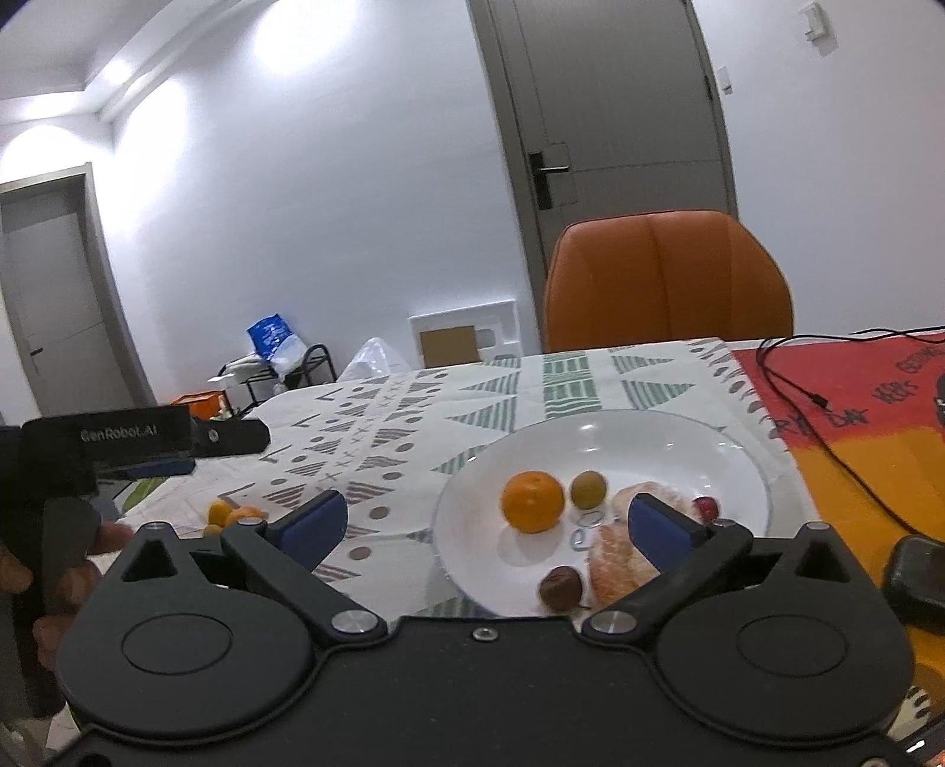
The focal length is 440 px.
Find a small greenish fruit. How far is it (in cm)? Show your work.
Pixel: (588, 488)
Opposite edges: (569, 490), (607, 490)
Size in pixels = 607 - 569 = 38 px
Physical size ≈ 2.6 cm
Depth = focal length × physical size / size in pixels = 440 × 2.6 / 38 = 30.1 cm
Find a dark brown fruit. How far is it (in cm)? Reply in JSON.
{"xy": [560, 587], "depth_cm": 21.0}
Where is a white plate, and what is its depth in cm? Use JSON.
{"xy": [739, 455], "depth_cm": 25.0}
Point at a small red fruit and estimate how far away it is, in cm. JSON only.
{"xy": [704, 506], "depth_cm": 22.6}
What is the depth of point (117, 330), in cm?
197.9
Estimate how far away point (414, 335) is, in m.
1.879
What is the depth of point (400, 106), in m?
1.501
